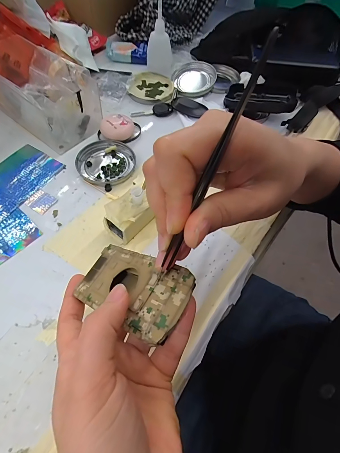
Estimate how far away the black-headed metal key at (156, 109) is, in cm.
41.4
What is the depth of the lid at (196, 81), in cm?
45.9
